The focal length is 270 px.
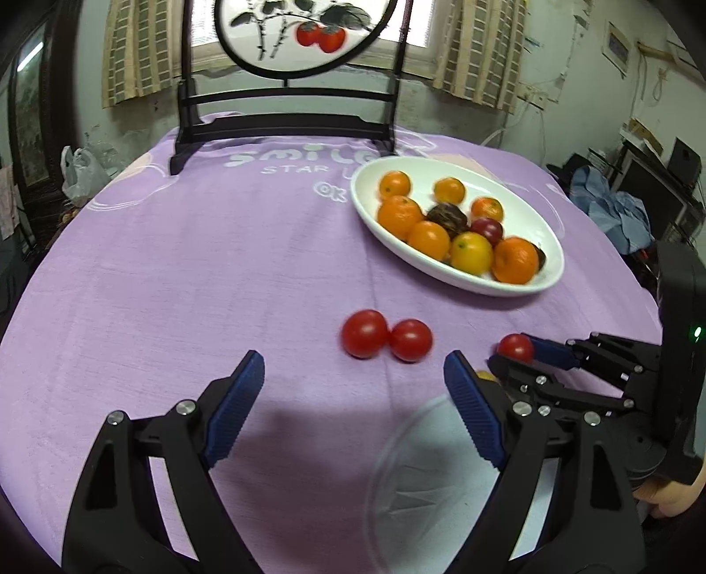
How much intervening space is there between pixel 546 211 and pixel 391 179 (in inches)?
11.26

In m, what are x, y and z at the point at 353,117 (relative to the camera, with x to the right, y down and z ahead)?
(0.000, -0.263, 0.382)

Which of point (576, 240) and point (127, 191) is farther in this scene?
point (576, 240)

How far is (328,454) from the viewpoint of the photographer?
126mm

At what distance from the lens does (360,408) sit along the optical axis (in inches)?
5.82

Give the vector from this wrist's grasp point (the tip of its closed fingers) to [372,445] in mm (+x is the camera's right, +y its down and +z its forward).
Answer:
(11, 58, 2)

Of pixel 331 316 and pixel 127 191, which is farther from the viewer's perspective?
pixel 127 191

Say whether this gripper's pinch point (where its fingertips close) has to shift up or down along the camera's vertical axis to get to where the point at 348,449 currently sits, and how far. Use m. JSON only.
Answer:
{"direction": "down", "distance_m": 0.059}

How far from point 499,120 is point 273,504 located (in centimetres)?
131.2

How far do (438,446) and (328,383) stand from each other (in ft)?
0.255

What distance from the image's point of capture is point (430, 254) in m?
0.212

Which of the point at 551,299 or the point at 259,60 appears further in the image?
the point at 259,60

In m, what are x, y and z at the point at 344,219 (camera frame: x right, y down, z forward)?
(-0.008, -0.061, 0.266)

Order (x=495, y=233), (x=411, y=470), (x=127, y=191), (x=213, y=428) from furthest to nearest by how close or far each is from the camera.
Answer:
(x=127, y=191)
(x=495, y=233)
(x=411, y=470)
(x=213, y=428)

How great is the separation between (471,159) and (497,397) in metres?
0.458

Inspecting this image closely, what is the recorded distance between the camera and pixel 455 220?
225 millimetres

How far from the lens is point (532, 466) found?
45 millimetres

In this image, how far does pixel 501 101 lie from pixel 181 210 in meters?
1.022

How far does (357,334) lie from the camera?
0.519ft

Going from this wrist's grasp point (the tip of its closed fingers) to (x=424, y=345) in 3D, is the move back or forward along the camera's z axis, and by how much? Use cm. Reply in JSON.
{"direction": "forward", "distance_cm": 3.1}

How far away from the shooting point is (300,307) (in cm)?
19.1

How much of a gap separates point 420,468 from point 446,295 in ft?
0.457

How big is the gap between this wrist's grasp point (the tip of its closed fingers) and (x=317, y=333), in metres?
0.054

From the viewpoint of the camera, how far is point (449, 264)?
22.3 centimetres

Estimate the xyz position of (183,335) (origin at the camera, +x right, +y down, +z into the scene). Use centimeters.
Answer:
(-11.8, 3.8, 15.9)

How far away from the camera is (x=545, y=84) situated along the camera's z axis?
0.735m

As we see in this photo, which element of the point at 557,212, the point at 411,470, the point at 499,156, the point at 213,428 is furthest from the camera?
the point at 499,156
